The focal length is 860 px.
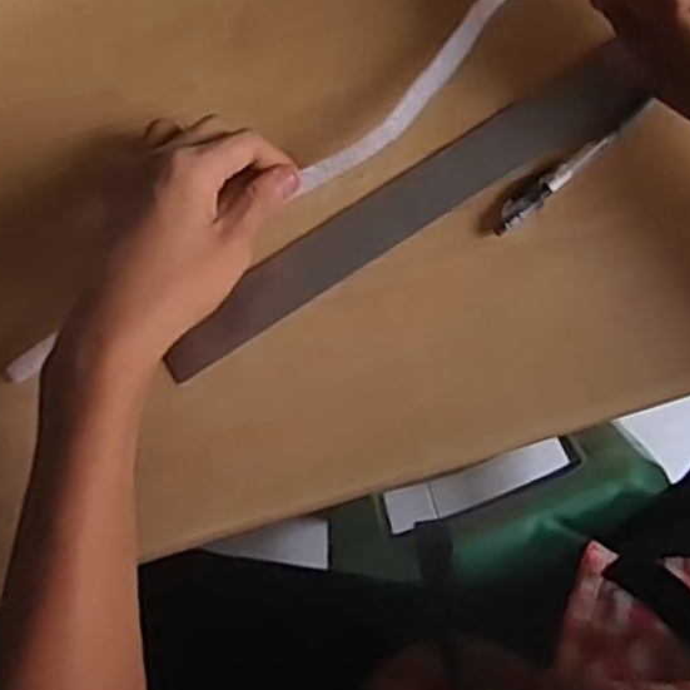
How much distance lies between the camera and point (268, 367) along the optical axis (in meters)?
0.45

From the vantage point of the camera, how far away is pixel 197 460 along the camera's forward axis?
1.461 ft

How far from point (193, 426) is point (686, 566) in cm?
31.4

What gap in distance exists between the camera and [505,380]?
0.43 m

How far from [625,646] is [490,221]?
247 millimetres

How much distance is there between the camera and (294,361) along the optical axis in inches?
17.57

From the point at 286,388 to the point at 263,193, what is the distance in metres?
0.10

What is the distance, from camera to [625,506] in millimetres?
646

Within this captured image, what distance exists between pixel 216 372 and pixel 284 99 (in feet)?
0.49

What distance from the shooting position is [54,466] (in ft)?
1.19

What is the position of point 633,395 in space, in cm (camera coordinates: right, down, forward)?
(14.3, 2.3, 42.5)

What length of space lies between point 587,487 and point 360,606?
0.19 metres

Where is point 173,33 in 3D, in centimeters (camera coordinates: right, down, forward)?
(-9.4, -17.2, 45.7)

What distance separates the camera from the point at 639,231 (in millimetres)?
423

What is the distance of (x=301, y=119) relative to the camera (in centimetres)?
45.6

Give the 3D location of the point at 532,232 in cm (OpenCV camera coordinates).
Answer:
(9.7, -5.9, 42.8)

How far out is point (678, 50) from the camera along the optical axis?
1.184ft
